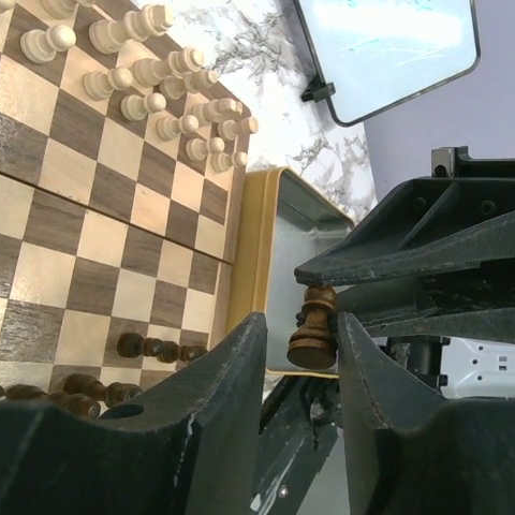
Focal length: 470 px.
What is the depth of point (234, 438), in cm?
8.9
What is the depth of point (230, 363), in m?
0.098
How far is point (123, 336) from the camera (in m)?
0.285
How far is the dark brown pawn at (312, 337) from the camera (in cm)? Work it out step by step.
True span ≈ 2.7 cm
Edges: (312, 287), (312, 369)
Span in the image = 369 - 287 = 82 px
Distance = focal length × true span / span in the image = 470 × 2.7 / 82 = 15.5 cm
